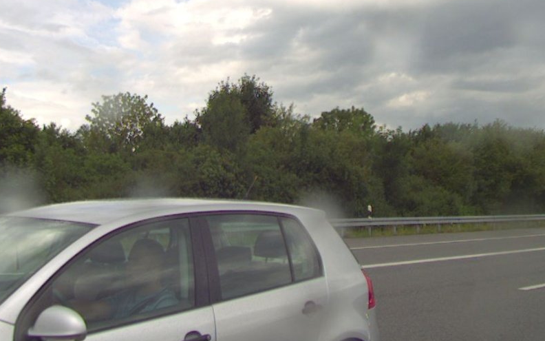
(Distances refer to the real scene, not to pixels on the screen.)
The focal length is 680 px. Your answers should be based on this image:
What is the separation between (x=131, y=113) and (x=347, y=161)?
76.5ft

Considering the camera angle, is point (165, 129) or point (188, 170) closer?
point (188, 170)

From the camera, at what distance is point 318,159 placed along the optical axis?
41.6m

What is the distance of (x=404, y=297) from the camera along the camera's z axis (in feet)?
34.9

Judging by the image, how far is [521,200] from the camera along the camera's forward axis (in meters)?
64.1

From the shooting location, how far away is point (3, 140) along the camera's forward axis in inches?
1212

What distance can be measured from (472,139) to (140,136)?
26.3m

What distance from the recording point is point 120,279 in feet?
14.7

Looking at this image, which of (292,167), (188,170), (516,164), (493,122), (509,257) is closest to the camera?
(509,257)

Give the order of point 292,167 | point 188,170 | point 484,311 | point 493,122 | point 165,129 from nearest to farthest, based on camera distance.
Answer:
point 484,311 < point 188,170 < point 292,167 < point 165,129 < point 493,122

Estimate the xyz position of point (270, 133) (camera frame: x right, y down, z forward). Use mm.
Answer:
(-244, -2410, 47852)

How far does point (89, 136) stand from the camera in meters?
56.0

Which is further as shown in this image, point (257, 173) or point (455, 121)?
point (455, 121)

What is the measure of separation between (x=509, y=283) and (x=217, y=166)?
24403 millimetres

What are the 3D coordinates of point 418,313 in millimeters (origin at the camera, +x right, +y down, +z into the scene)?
(1854, 1789, 9095)

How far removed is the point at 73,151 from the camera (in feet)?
138

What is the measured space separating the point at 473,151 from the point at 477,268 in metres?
43.5

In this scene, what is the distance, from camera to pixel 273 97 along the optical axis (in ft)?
180

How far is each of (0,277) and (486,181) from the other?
59703 mm

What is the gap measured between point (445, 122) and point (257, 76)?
23568mm

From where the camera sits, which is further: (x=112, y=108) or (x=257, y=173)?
(x=112, y=108)

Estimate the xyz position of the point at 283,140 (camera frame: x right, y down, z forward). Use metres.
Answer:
(0.63, -1.86, 44.52)

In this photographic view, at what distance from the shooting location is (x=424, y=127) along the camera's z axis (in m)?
68.2
